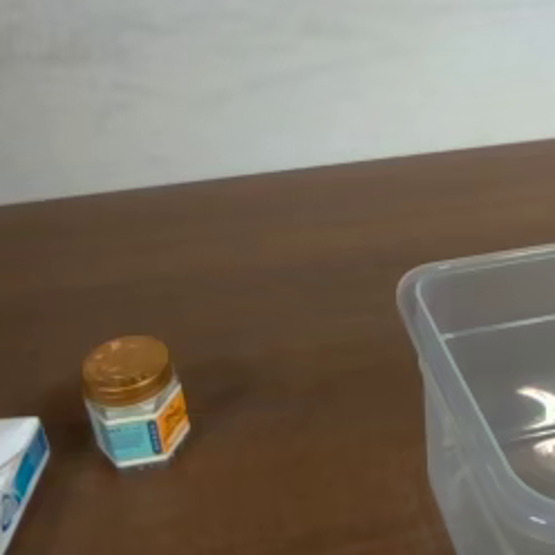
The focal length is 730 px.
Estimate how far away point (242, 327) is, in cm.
43.2
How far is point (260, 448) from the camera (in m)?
0.343
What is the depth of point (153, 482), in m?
0.328
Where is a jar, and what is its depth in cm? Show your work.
Pixel: (135, 401)
Edge pixels: (117, 339), (152, 463)
Apparent size = √((152 - 117)² + (463 - 339)²) = 129 px
True size ≈ 5.9 cm
Distance = focal length × true size / apparent size = 730 × 5.9 / 129 = 33.4 cm
